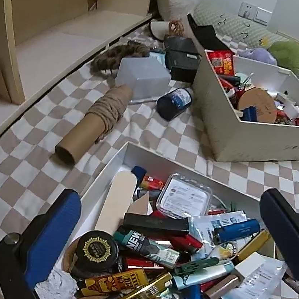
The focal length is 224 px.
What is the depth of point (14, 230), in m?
0.22
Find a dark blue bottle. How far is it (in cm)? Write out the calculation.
Position in the image: (174, 103)
Opposite edges: (158, 114), (190, 92)
Size in the image = √((190 - 158)² + (114 - 92)²) = 39 px
Actual size ≈ 8.5 cm
Distance = focal length · actual size / size in the image = 224 · 8.5 / 39 = 48.8 cm
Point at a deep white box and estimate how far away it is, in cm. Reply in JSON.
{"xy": [265, 134], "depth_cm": 39.6}
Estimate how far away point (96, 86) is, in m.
0.49
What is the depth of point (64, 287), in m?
0.17
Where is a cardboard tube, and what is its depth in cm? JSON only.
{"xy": [94, 123], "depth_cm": 35.6}
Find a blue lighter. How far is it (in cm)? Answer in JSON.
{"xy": [238, 229], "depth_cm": 27.2}
